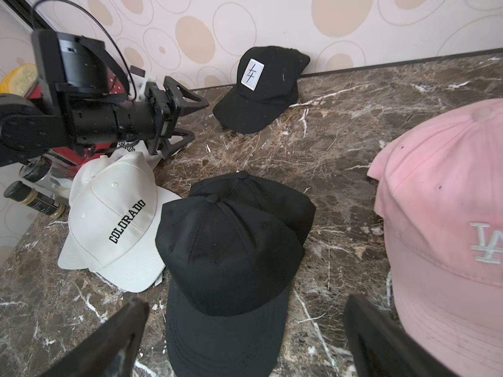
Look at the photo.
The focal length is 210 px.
left/right shift for the pink cap @ [462, 173] (centimetres)	right by 20.8
the black cap @ [263, 92] position wrt fingertips (centimetres)	right by 3.0, up by 5.8 and forward by 40.3
measured depth of the pink cap @ [462, 173] (centimetres)	20.5
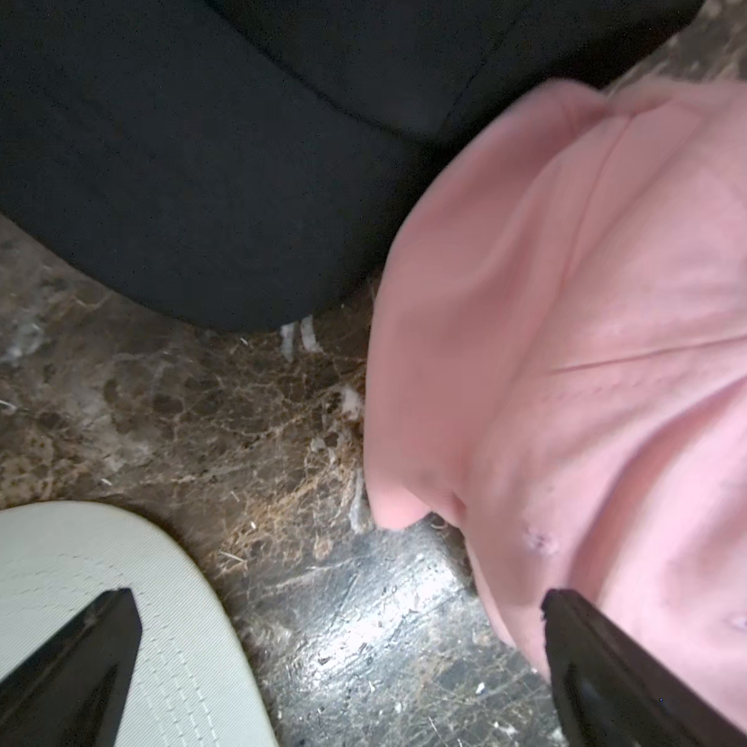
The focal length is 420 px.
left/right shift for the pink cap (centimetres)	right by 6.2
measured depth of the pink cap (centimetres)	8.1
